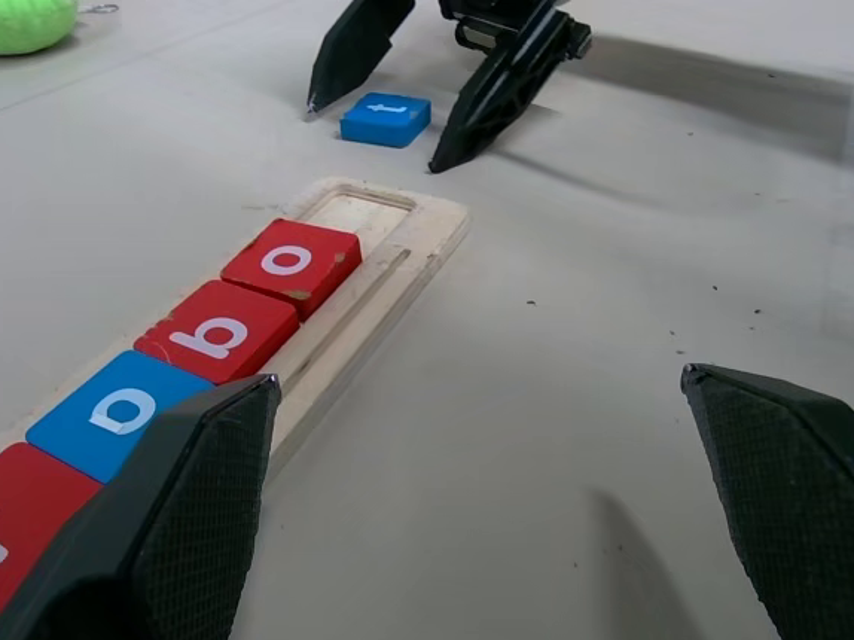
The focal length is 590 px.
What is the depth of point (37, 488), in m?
0.114
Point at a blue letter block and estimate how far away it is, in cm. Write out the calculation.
Pixel: (92, 430)
Edge pixels: (63, 461), (168, 364)
Size in pixels = √((168 - 63)² + (461 - 364)²) = 143 px
True size ≈ 3.0 cm
Distance from the camera = focal length × true size / size in pixels = 590 × 3.0 / 143 = 12.4 cm
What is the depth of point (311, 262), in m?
0.166
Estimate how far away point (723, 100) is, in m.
0.265
